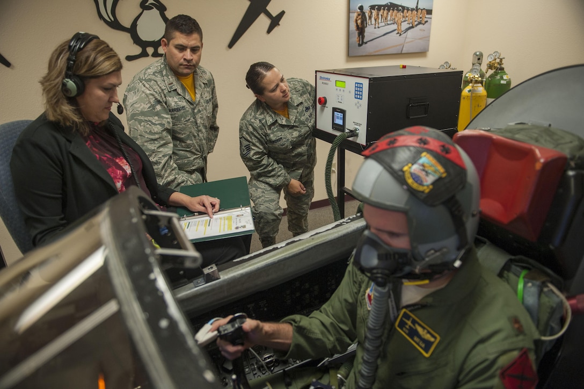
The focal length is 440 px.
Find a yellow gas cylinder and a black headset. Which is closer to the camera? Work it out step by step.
Yellow gas cylinder: pixel (471, 101), depth: about 208.5 cm
Black headset: pixel (71, 78), depth: about 129.3 cm
Depths: 129.3 < 208.5
Closer to the camera: black headset
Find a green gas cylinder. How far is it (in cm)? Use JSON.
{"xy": [497, 84], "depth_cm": 235.0}
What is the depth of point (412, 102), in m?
1.78
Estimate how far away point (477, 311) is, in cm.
91.2
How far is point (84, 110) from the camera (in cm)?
137.5
